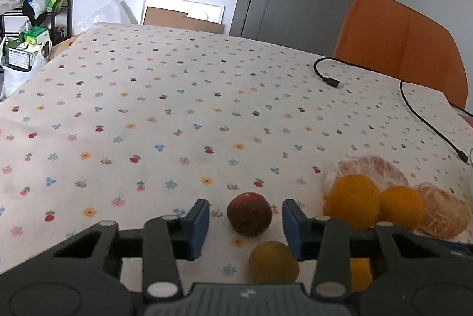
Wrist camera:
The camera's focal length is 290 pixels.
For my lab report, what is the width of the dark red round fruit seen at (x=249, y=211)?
0.025 m
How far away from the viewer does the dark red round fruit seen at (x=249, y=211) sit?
0.157 m
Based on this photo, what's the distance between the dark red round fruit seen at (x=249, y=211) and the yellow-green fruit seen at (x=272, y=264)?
0.035 m
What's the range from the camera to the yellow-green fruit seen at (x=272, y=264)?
0.131 m
